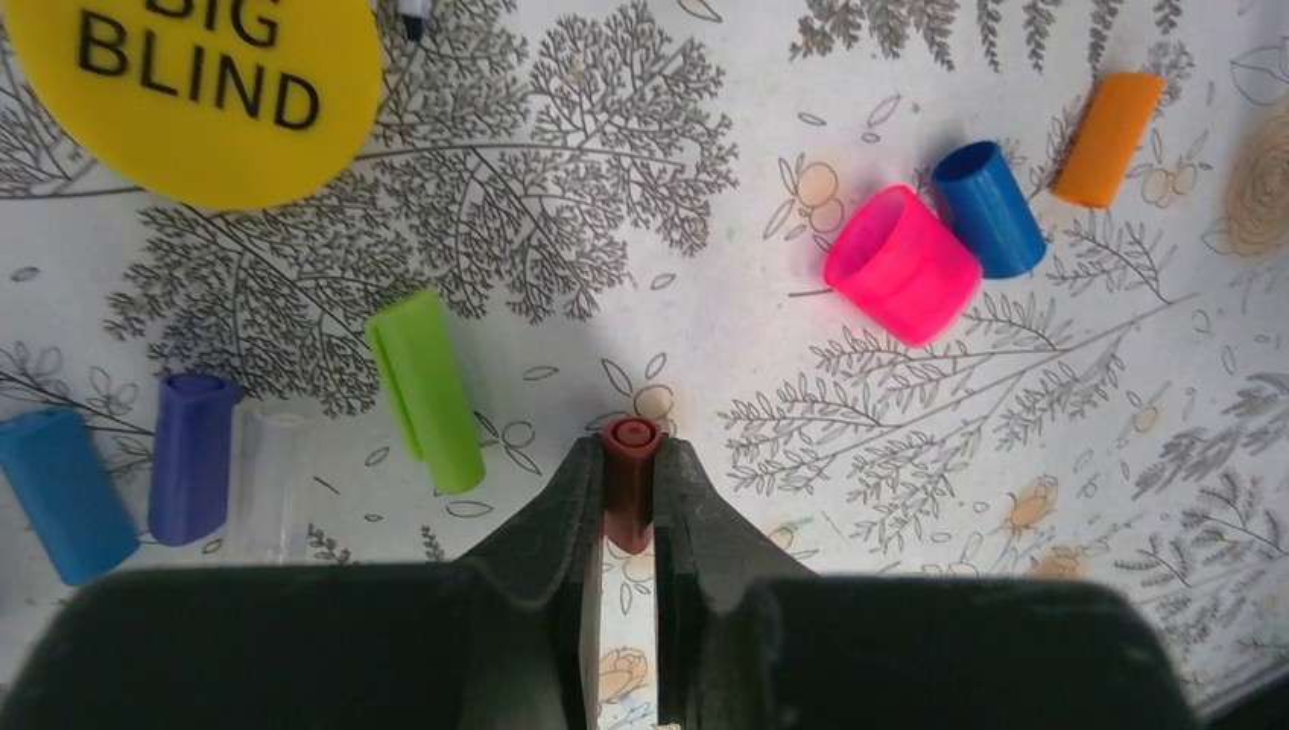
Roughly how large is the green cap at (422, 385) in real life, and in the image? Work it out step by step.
Physical span: about 4.1 cm
Opposite edges: (398, 302), (455, 493)
Apparent span = sqrt((455 - 398)^2 + (493 - 302)^2) = 199 px
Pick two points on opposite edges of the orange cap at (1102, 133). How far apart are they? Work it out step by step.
Physical span: about 1.3 cm
Opposite edges: (1083, 125), (1134, 148)
Apparent span = sqrt((1134 - 1083)^2 + (148 - 125)^2) = 56 px
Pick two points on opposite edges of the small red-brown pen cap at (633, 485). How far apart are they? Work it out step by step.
Physical span: about 3.1 cm
Opposite edges: (633, 417), (633, 554)
Apparent span = 554 - 417 = 137 px
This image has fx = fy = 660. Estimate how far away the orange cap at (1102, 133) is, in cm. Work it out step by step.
Distance = focal length * physical span / apparent span = 660 * 1.3 / 56 = 15.3 cm
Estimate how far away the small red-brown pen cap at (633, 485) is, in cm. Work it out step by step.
Distance = focal length * physical span / apparent span = 660 * 3.1 / 137 = 14.9 cm
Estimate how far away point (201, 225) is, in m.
0.113
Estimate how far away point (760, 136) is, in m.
0.138
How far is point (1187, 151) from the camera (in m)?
0.175
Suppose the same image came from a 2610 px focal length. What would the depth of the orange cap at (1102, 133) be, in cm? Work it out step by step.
Distance = focal length * physical span / apparent span = 2610 * 1.3 / 56 = 60.6 cm
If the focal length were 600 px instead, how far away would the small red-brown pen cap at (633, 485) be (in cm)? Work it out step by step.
Distance = focal length * physical span / apparent span = 600 * 3.1 / 137 = 13.6 cm
